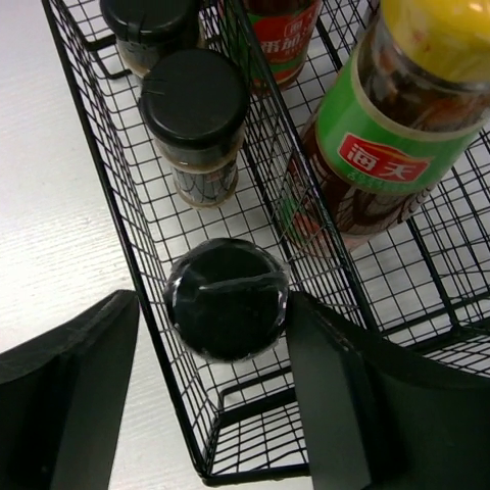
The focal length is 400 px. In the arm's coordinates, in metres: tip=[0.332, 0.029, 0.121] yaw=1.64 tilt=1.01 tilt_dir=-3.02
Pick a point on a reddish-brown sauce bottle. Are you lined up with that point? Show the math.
Reddish-brown sauce bottle: at (397, 134)
Going straight down, the gripper lands at: (209, 299)
Error right in the picture ≈ 0.048 m
Error up in the picture ≈ 0.036 m
Picture right, in the arm's axes = (cos(yaw), sin(yaw)) = (cos(1.64), sin(1.64)) = (-0.069, 0.998)
Picture up, in the arm's axes = (-sin(yaw), cos(yaw)) = (-0.998, -0.069)
Move = error right × picture right + error up × picture up = 0.048 × (-0.069, 0.998) + 0.036 × (-0.998, -0.069) = (-0.039, 0.045) m
Target = tip + move = (0.332, 0.029) + (-0.039, 0.045) = (0.293, 0.074) m
Distance to move = √((-0.039)² + 0.045²) = 0.060 m
Lined up (within 0.02 m)? 0.060 ≥ 0.02, so no
